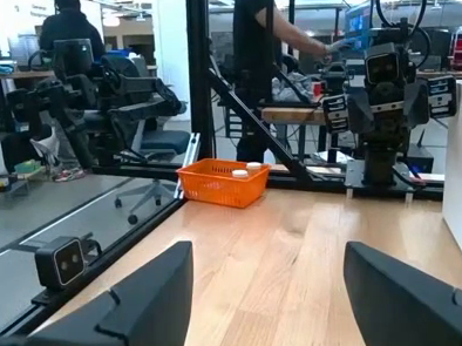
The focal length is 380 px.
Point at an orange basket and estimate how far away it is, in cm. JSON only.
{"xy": [211, 185], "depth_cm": 68.4}
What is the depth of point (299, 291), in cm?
42.7
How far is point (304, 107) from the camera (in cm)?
195.1
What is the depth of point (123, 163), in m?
0.886
